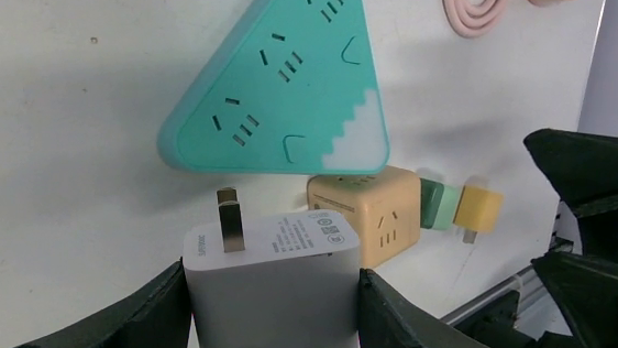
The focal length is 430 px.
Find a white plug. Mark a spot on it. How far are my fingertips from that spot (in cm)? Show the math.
Where the fingertips would meet: pixel (278, 275), depth ≈ 14.9 cm
White plug: pixel (273, 281), depth ≈ 12.7 cm
Forward = object depth - fingertip depth = 12.7 - 14.9 = -2.2 cm
Right of the fingertips ≈ -0.1 cm
Down from the fingertips ≈ -0.1 cm
Distance = √(forward² + right² + down²) = √((-2.2)² + (-0.1)² + (-0.1)²) = 2.2 cm
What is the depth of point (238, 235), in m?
0.129
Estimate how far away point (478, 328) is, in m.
0.515
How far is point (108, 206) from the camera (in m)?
0.221
